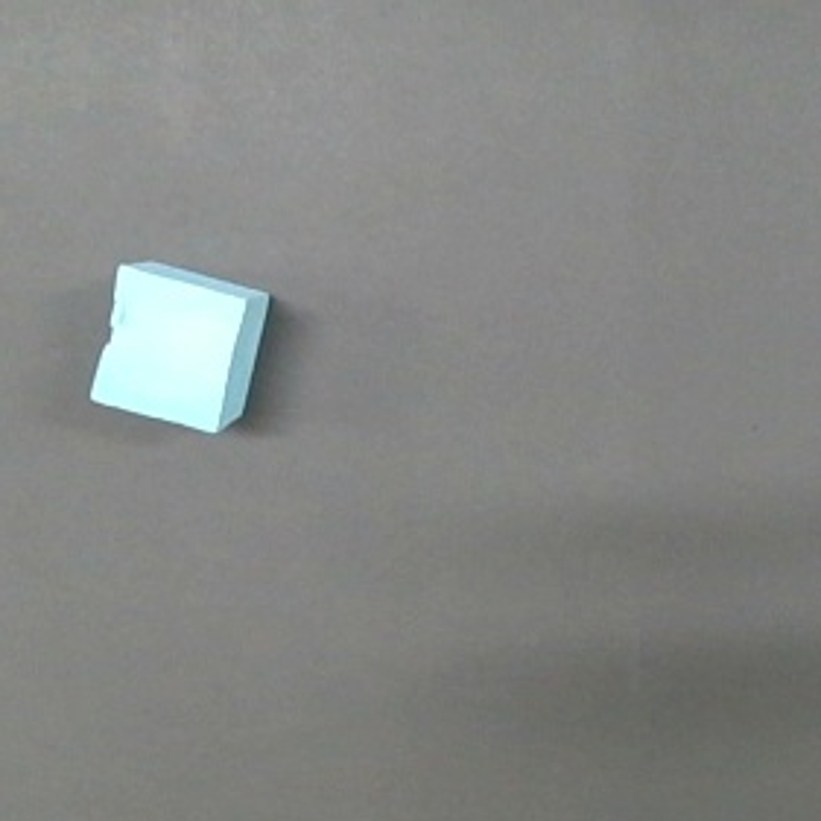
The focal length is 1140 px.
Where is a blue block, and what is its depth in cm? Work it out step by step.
Pixel: (188, 328)
Edges: (163, 418), (195, 276)
Size in the image = √((195 - 163)² + (418 - 276)²) = 146 px
True size ≈ 6.5 cm
Distance = focal length · true size / size in the image = 1140 · 6.5 / 146 = 50.8 cm
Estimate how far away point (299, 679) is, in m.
0.597
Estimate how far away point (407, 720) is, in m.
0.603
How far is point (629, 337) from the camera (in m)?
0.555
